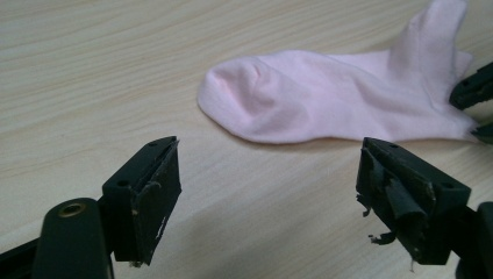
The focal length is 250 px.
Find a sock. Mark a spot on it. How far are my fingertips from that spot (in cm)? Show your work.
Where the fingertips would meet: at (268, 156), depth ~ 11.4 cm
Sock: at (324, 99), depth ~ 16.2 cm
Ahead = object depth - fingertip depth = 16.2 - 11.4 = 4.8 cm
Right of the fingertips ~ 4.1 cm
Down from the fingertips ~ -3.3 cm
Distance = sqrt(ahead**2 + right**2 + down**2) = sqrt(4.8**2 + 4.1**2 + (-3.3)**2) = 7.1 cm
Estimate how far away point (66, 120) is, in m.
0.148
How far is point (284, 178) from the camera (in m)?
0.134
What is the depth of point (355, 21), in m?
0.208
